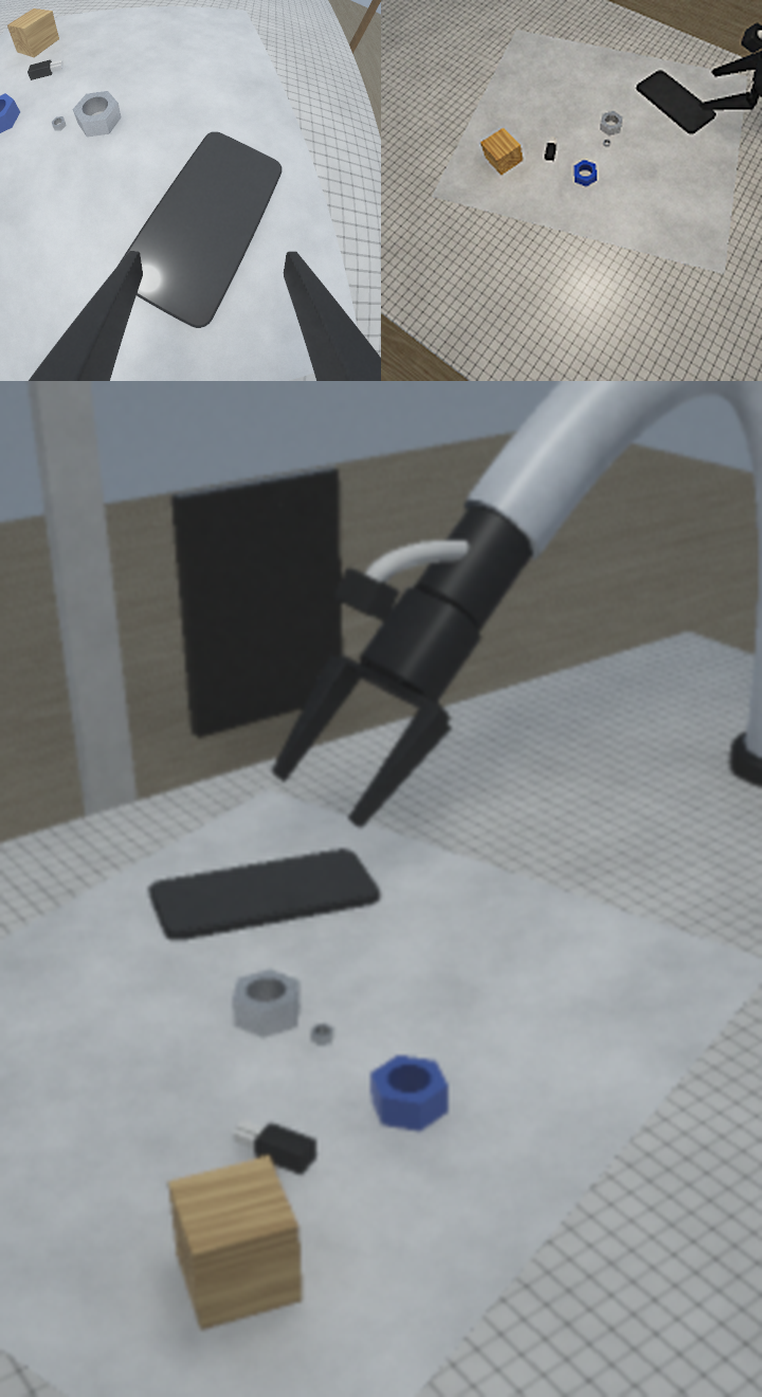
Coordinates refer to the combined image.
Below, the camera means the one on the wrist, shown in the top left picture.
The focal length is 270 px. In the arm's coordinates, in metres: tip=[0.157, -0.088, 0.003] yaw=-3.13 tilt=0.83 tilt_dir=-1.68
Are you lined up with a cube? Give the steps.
Cube: at (34, 32)
Going straight down, the gripper lands at: (203, 280)
Gap right in the picture: about -0.233 m
Gap up in the picture: about 0.273 m
Picture right, in the arm's axes = (cos(yaw), sin(yaw)) = (cos(-3.13), sin(-3.13)) = (-1.000, -0.012)
Picture up, in the arm's axes = (-sin(yaw), cos(yaw)) = (0.012, -1.000)
Move = gap right * picture right + gap up * picture up = -0.233 * (-1.000, -0.012) + 0.273 * (0.012, -1.000) = (0.236, -0.270) m
New position = tip + move = (0.157, -0.088) + (0.236, -0.270) = (0.393, -0.358) m
Length of the move = sqrt(0.236^2 + (-0.270)^2) = 0.359 m
Lined up (within 0.02 m)? 0.359 >= 0.02, so no
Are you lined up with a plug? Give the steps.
Plug: at (43, 69)
Going straight down, the gripper lands at: (203, 280)
Gap right in the picture: about -0.196 m
Gap up in the picture: about 0.216 m
Picture right, in the arm's axes = (cos(yaw), sin(yaw)) = (cos(-3.13), sin(-3.13)) = (-1.000, -0.012)
Picture up, in the arm's axes = (-sin(yaw), cos(yaw)) = (0.012, -1.000)
Move = gap right * picture right + gap up * picture up = -0.196 * (-1.000, -0.012) + 0.216 * (0.012, -1.000) = (0.199, -0.214) m
New position = tip + move = (0.157, -0.088) + (0.199, -0.214) = (0.356, -0.302) m
Length of the move = sqrt(0.199^2 + (-0.214)^2) = 0.292 m
Lined up (within 0.02 m)? 0.292 >= 0.02, so no
